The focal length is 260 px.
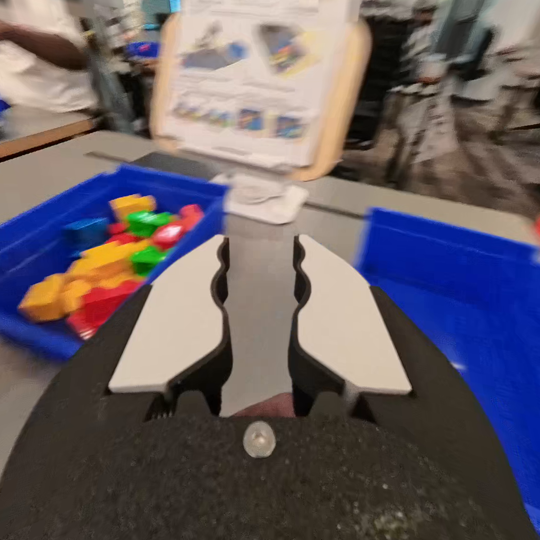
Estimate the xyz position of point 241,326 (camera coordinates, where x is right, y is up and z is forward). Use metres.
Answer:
(-0.038, -0.073, 0.346)

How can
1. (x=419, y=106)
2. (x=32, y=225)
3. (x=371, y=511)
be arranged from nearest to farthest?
(x=371, y=511) → (x=32, y=225) → (x=419, y=106)

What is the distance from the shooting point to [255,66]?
0.402 meters

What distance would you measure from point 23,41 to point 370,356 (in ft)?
4.861

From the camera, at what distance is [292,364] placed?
0.255 feet

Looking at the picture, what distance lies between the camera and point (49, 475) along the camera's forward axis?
4.8 cm

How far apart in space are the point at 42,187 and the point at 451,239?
795 mm

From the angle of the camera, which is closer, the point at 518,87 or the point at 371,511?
the point at 371,511

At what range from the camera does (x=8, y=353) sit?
0.978 feet

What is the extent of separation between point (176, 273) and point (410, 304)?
38.1 cm

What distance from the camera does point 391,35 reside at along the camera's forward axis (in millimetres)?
1273

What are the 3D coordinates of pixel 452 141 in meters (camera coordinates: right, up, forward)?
(1.380, 0.977, 1.983)

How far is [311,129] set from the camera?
0.400 m

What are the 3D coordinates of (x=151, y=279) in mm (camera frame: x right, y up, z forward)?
(-120, -9, 264)

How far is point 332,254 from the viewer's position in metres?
0.110

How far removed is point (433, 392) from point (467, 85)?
682.9 cm

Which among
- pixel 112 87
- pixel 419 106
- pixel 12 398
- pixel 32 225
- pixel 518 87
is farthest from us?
pixel 518 87

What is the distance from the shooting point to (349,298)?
89mm

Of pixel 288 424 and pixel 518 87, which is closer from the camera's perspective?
pixel 288 424

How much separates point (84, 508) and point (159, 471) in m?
0.011

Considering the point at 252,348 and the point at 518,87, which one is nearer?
the point at 252,348

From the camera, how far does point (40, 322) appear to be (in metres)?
0.328
